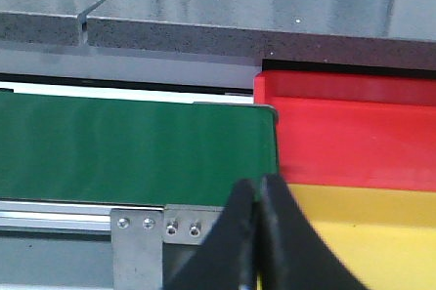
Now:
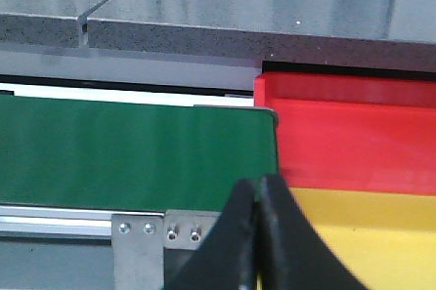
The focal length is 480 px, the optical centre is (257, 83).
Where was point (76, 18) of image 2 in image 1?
[76, 16]
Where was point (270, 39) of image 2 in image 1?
[270, 37]
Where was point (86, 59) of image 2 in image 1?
[86, 57]
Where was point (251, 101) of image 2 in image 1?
[251, 99]
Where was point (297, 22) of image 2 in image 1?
[297, 21]
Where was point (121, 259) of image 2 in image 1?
[120, 254]
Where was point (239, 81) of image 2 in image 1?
[239, 80]
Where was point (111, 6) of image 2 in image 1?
[111, 4]
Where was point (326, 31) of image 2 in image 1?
[325, 30]
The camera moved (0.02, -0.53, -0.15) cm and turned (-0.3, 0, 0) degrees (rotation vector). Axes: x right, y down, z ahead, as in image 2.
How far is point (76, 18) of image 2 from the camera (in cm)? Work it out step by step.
In image 1: (76, 16)
Lens distortion: small
With the camera's turn undone = (76, 16) rotated by (0.3, 0, 0) degrees = (76, 13)
Shift in y = 13 − 18 = -5 px, too small to triangulate
Depth ≈ 58.8 cm
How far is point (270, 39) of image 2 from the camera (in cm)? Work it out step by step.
In image 1: (270, 37)
Lens distortion: small
With the camera's turn undone = (270, 37) rotated by (0.3, 0, 0) degrees = (270, 34)
Shift in y = 34 − 39 = -5 px, too small to triangulate
Depth ≈ 59.3 cm
